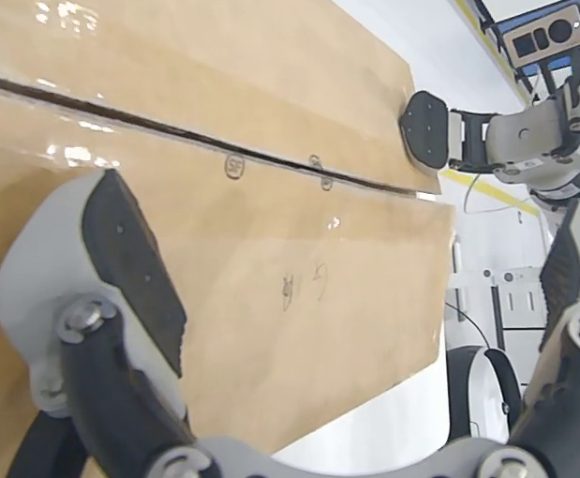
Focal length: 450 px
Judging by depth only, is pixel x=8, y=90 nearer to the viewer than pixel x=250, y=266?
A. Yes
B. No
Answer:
A. Yes
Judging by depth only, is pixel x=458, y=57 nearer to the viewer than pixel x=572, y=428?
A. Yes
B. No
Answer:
B. No
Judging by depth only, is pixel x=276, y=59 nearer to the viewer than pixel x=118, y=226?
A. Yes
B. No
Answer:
B. No
